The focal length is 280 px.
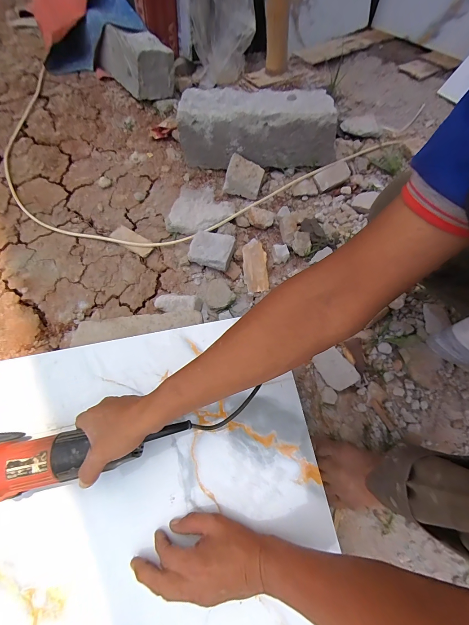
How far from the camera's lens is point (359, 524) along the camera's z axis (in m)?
0.464

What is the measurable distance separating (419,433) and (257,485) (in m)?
0.326

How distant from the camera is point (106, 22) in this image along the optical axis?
913 millimetres

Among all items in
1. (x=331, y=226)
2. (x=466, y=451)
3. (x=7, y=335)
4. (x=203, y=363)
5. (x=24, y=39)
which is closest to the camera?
(x=203, y=363)

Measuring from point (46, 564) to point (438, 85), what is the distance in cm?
168.0

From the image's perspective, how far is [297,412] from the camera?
452mm

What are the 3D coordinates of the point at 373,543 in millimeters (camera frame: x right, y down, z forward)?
(221, 369, 451)

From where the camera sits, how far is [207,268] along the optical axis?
2.341 ft

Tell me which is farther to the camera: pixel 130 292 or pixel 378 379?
pixel 130 292

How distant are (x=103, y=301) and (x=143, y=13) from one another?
1.229 metres

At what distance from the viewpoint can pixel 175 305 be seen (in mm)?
630

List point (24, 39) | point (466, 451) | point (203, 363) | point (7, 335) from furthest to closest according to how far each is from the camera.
1. point (24, 39)
2. point (7, 335)
3. point (466, 451)
4. point (203, 363)

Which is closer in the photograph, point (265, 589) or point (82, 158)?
point (265, 589)

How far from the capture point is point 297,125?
0.718 metres

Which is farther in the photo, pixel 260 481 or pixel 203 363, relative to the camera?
pixel 260 481

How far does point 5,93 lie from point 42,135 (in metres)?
0.214

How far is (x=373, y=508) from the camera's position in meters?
0.461

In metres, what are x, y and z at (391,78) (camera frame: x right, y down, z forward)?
(0.614, -0.919, 1.107)

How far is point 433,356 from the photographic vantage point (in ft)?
1.834

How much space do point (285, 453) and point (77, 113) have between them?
1.147m

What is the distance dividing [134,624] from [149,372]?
31.6 cm

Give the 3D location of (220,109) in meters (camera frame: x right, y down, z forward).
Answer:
(-0.038, -0.541, 0.752)

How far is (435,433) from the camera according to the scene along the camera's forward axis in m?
0.516
